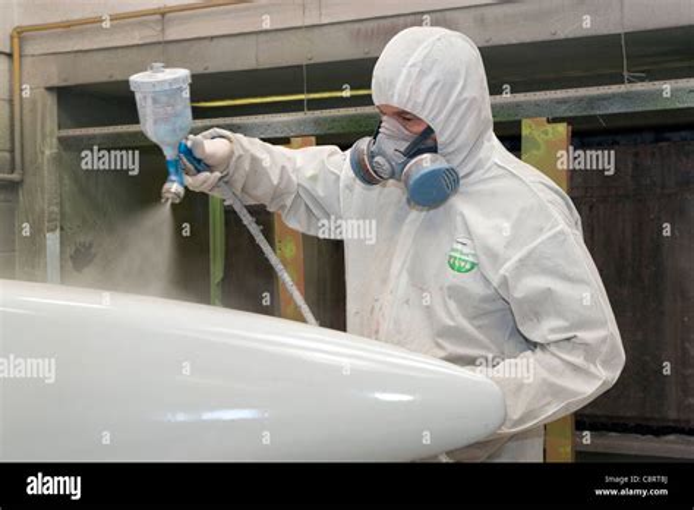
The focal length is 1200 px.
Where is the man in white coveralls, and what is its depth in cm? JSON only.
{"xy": [445, 238], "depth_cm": 218.9}
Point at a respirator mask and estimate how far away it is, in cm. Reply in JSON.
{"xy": [404, 163], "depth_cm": 220.1}
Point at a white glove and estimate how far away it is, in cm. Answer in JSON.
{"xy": [211, 157], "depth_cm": 225.6}
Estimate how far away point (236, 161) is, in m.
2.320
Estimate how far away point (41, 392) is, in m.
1.720
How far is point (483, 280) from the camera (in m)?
2.137
